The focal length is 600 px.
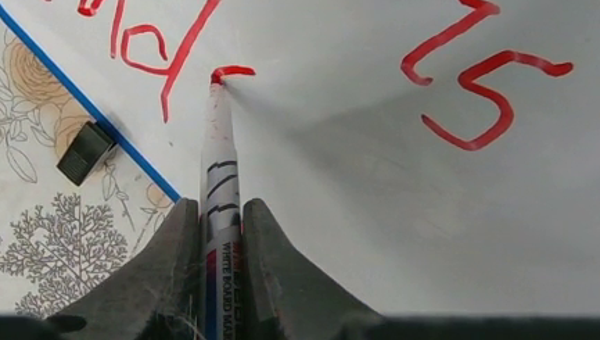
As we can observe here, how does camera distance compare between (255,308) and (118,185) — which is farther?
(118,185)

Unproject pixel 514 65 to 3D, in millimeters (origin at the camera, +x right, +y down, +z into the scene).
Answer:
(47, -23, 138)

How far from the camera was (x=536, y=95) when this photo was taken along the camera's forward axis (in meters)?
0.140

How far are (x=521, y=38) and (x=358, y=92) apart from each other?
4.6 cm

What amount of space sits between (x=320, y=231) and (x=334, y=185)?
0.075 feet

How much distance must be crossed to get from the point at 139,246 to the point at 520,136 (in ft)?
0.581

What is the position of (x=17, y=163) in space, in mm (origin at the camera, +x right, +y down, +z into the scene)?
(-131, -3, 263)

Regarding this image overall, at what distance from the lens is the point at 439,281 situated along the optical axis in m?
0.191

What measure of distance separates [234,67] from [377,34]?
5.2 cm

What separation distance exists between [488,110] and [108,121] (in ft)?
0.506

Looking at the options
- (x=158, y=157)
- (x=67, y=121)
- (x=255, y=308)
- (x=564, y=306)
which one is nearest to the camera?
(x=255, y=308)

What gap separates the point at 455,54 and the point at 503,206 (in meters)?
0.044

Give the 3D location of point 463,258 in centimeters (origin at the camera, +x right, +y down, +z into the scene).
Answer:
(4.6, 2.5, 18.1)

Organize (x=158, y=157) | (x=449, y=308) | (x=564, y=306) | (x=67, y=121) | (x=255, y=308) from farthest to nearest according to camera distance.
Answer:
1. (x=67, y=121)
2. (x=158, y=157)
3. (x=449, y=308)
4. (x=564, y=306)
5. (x=255, y=308)

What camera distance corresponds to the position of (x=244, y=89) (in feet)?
0.619

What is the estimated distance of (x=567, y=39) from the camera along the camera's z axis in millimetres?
129

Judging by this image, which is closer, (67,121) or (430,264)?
(430,264)

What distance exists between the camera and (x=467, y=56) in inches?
5.62

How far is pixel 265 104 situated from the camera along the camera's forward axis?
0.188 m

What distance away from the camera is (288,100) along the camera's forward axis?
0.181 m

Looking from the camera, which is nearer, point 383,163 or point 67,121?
point 383,163

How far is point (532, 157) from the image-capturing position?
0.150m

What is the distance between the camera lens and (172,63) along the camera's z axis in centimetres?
20.0
